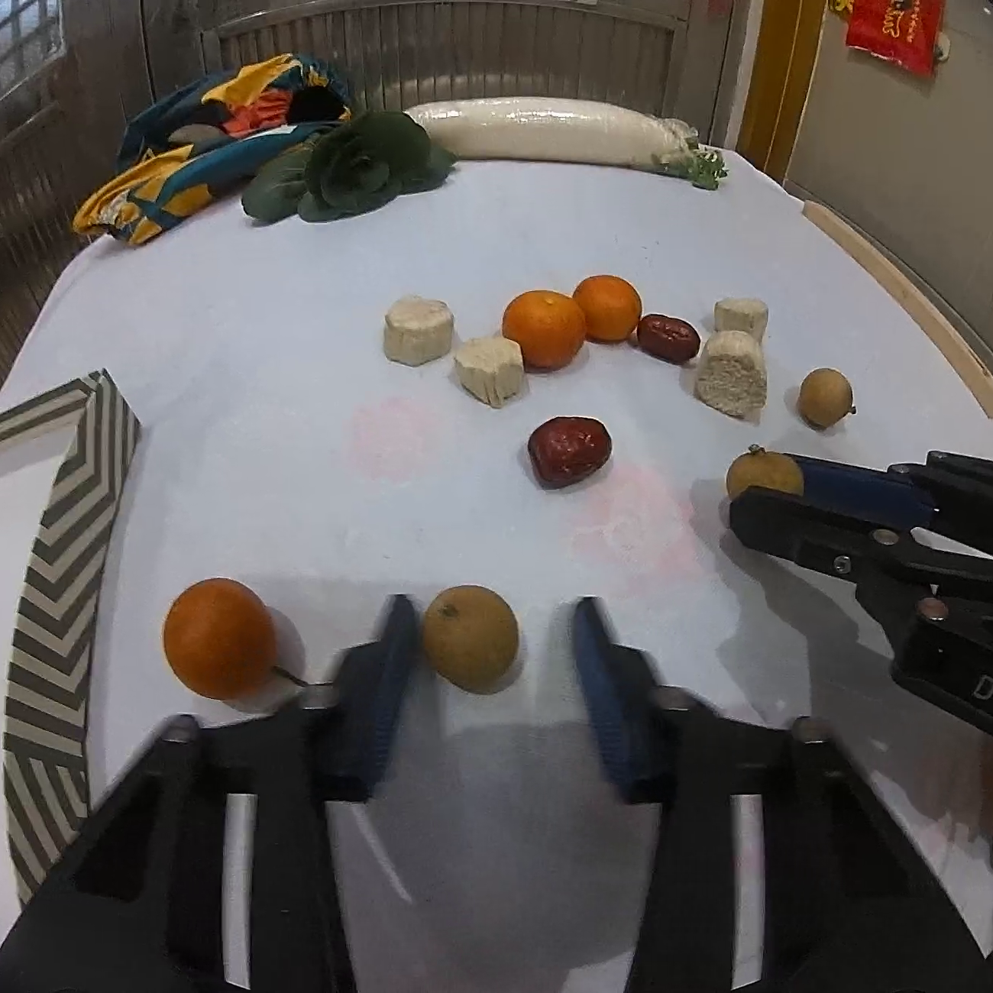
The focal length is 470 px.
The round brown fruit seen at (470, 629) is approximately 2.4 cm in width.
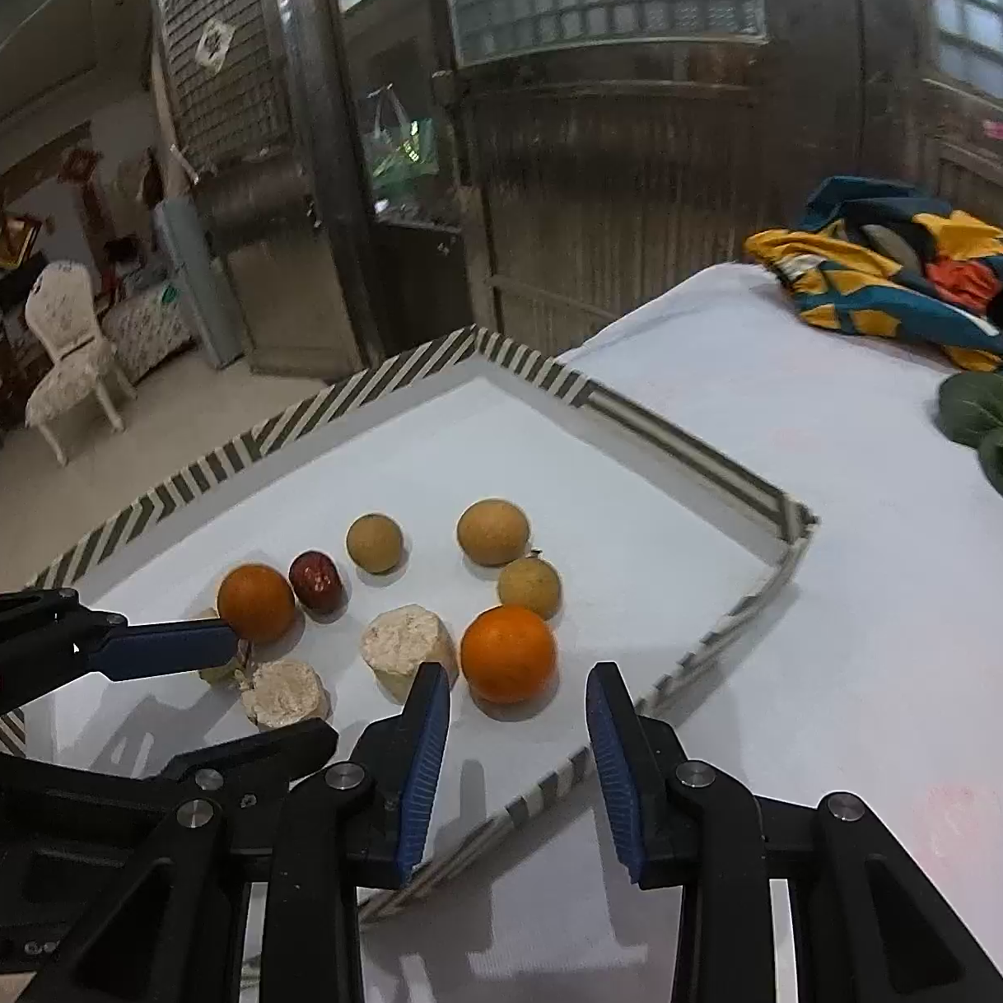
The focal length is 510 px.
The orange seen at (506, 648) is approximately 3.0 cm in width.
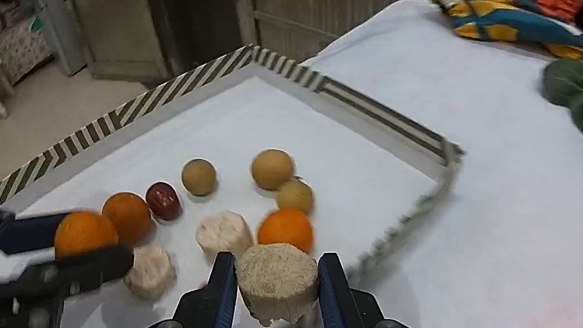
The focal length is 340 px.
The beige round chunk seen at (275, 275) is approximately 2.6 cm in width.
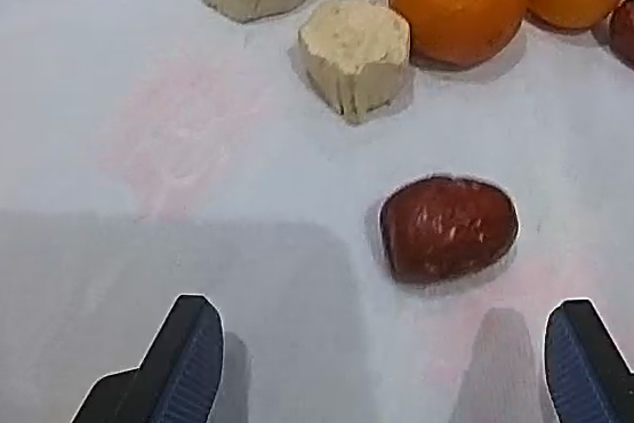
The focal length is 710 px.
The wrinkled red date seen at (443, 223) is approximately 2.7 cm in width.
